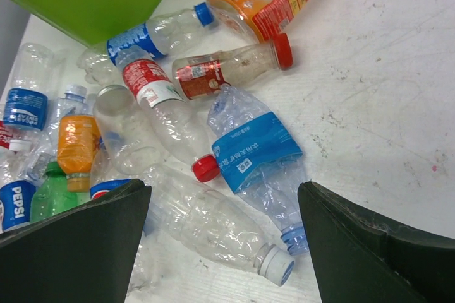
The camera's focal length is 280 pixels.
### Please say whether the orange bottle at 78,127 lies to the right of the robot's hand.
A) Yes B) No
B

### Fingertips to the label at 258,143: how far?
A) 16.6 cm B) 4.8 cm C) 8.9 cm
A

### Does the ray from the fingers go within 4 cm of the blue cap at 205,15?
A) Yes B) No
B

### Does the TCP fall short of the blue cap at 205,15 after 10 cm along its heading?
A) Yes B) No
A

### How far past the fingertips, in the pointing direction, is the orange bottle at 78,127?
A) 21.1 cm B) 34.7 cm C) 57.2 cm D) 94.1 cm
A

